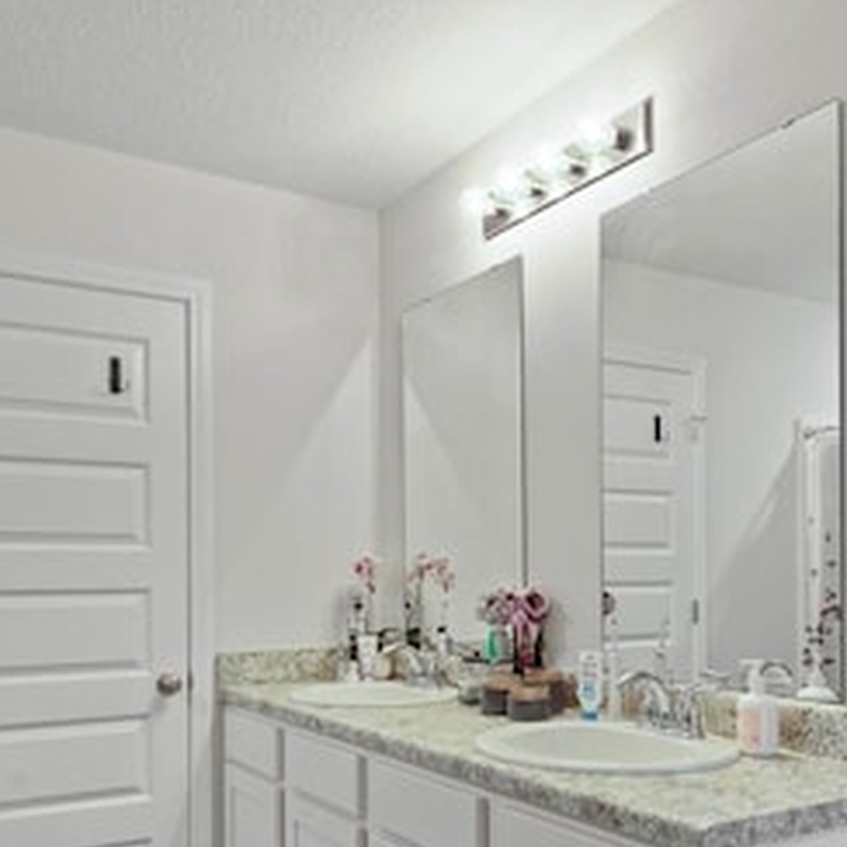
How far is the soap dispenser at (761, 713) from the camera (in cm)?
176.3
